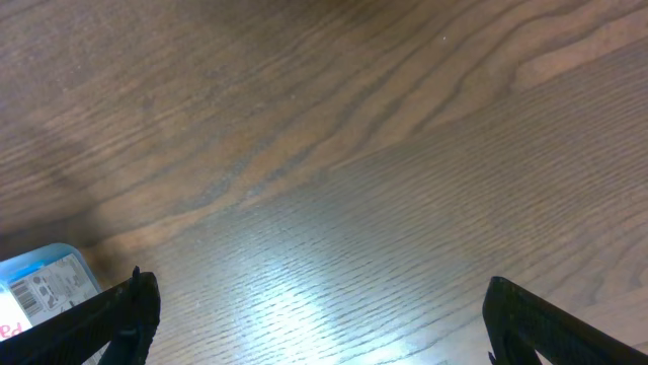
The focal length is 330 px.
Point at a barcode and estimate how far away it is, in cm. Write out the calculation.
Location: (23, 294)
Edge pixels: (16, 282), (35, 313)
Apparent span = sqrt((35 - 16)^2 + (313 - 282)^2) = 36 px
Actual span ≈ 2.3 cm
Depth = focal length * actual span / apparent span = 330 * 2.3 / 36 = 21.1 cm
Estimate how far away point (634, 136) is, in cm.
24.0
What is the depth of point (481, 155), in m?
0.245
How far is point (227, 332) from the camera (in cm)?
26.8
